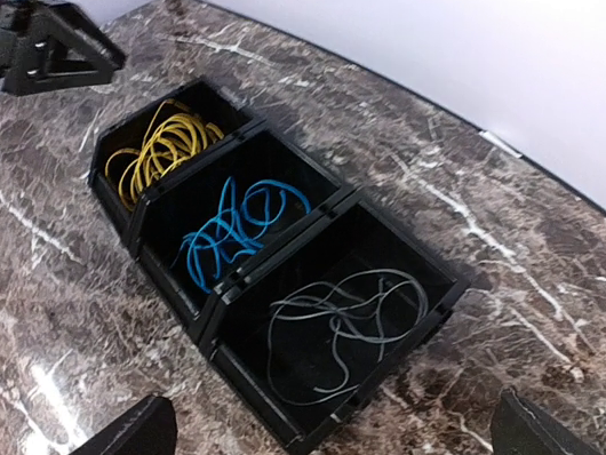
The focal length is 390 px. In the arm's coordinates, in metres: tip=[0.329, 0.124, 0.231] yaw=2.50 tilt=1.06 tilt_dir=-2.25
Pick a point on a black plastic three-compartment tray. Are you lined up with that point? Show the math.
Black plastic three-compartment tray: at (347, 237)
Spot straight below the gripper: (318, 448)
Error right in the image ≈ 0.023 m
Error up in the image ≈ 0.177 m
Image right, in the arm's axes = (cos(yaw), sin(yaw)) = (cos(2.50), sin(2.50)) = (-0.801, 0.598)
Image up, in the arm's axes = (-sin(yaw), cos(yaw)) = (-0.598, -0.801)
Move = error right * image right + error up * image up = 0.023 * (-0.801, 0.598) + 0.177 * (-0.598, -0.801) = (-0.124, -0.128) m
Target = tip + move = (0.329, 0.124) + (-0.124, -0.128) = (0.205, -0.004) m
Distance to move = sqrt((-0.124)^2 + (-0.128)^2) = 0.178 m
Lined up (within 0.02 m)? 0.178 >= 0.02, so no
